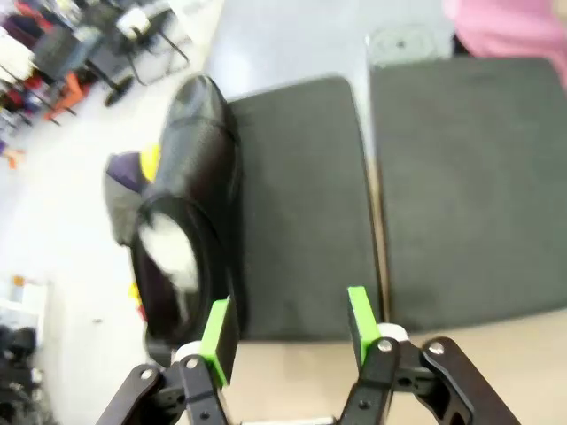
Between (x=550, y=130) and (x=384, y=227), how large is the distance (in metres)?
0.189

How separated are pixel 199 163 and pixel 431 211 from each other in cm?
19.5

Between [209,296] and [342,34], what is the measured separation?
198.2 cm

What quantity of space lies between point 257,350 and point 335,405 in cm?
10.6

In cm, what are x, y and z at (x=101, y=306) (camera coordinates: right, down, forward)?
(-106.8, 51.3, 159.3)

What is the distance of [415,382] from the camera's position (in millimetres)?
86

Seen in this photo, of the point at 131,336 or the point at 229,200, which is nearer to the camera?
the point at 229,200

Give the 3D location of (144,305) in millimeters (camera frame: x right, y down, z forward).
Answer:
(-115, 70, 237)

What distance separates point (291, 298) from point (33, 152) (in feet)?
12.686

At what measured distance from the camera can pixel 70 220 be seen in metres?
1.987

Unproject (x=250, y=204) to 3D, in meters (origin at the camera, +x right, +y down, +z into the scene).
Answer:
(-0.034, -0.013, 0.300)

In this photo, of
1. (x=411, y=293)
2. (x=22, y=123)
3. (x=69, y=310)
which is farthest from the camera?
(x=22, y=123)

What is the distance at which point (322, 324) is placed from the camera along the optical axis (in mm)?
265

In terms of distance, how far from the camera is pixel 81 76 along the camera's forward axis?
2.602 meters

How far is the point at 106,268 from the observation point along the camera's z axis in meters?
1.676

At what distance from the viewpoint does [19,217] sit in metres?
2.354

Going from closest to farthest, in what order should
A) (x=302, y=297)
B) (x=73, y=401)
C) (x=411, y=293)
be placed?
1. (x=411, y=293)
2. (x=302, y=297)
3. (x=73, y=401)

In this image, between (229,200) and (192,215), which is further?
(229,200)

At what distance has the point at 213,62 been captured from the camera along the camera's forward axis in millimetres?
2063

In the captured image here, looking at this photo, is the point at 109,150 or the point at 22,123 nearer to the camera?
the point at 109,150

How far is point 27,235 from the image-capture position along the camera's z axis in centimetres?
218.3

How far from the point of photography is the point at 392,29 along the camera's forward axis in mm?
1070

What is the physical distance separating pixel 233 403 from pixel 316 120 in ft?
1.040
